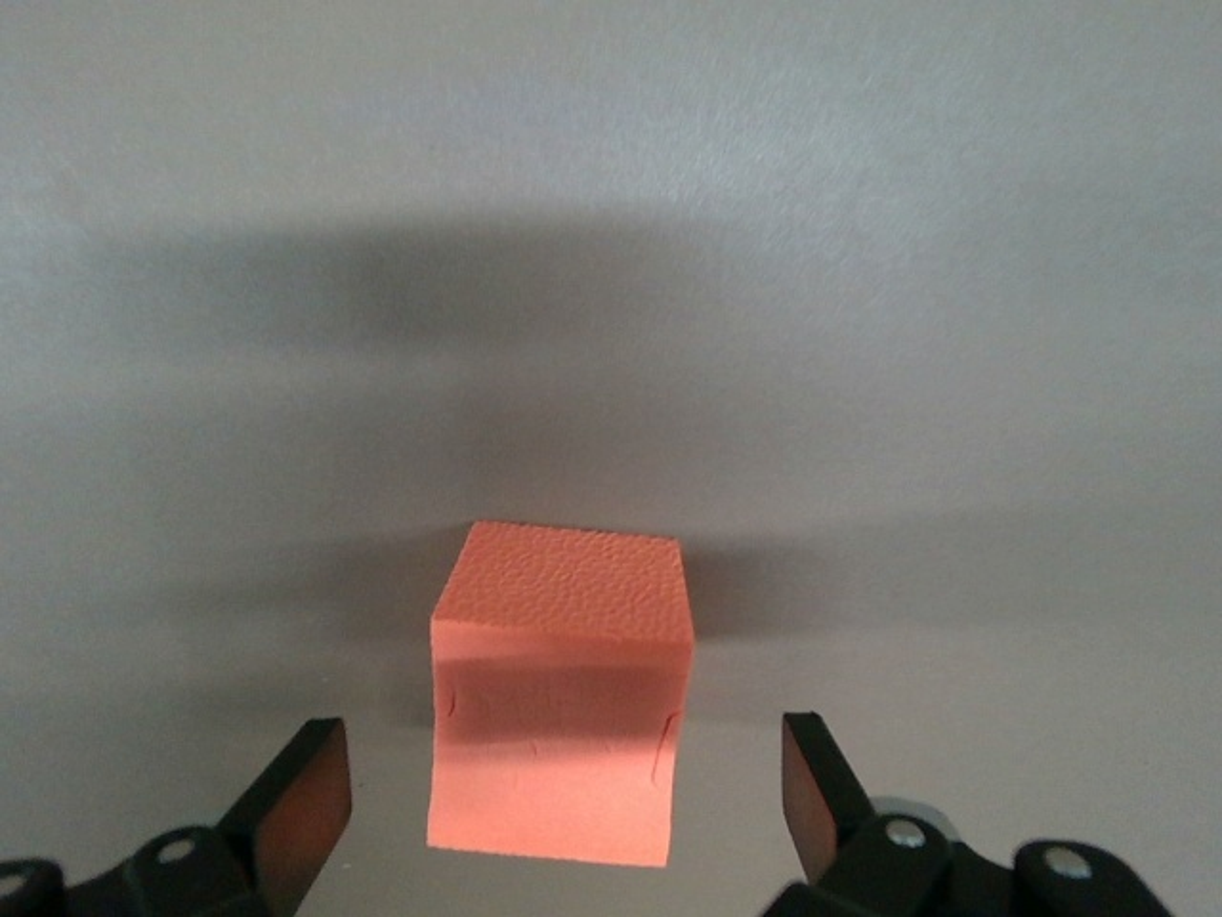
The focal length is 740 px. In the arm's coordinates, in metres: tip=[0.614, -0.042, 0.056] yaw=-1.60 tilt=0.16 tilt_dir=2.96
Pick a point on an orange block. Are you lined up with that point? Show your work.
Orange block: at (562, 625)
Where the gripper would land: (567, 727)
Error right in the picture ≈ -0.001 m
Error up in the picture ≈ 0.024 m
Picture right, in the arm's axes = (cos(yaw), sin(yaw)) = (cos(-1.60), sin(-1.60)) = (-0.029, -1.000)
Picture up, in the arm's axes = (-sin(yaw), cos(yaw)) = (1.000, -0.029)
Move = error right × picture right + error up × picture up = -0.001 × (-0.029, -1.000) + 0.024 × (1.000, -0.029) = (0.024, 0.000) m
New position = tip + move = (0.614, -0.042) + (0.024, 0.000) = (0.638, -0.042) m
Length of the move = √(0.024² + 0.000²) = 0.024 m
Lined up (within 0.02 m)? 0.024 ≥ 0.02, so no
